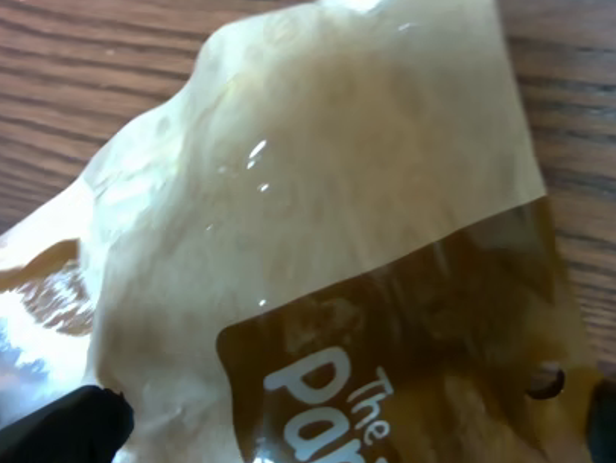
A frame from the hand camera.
the packet near (x=318, y=282) distance to camera	9 centimeters
Image vertical correction to aim the gripper at the packet near (x=318, y=282)	up
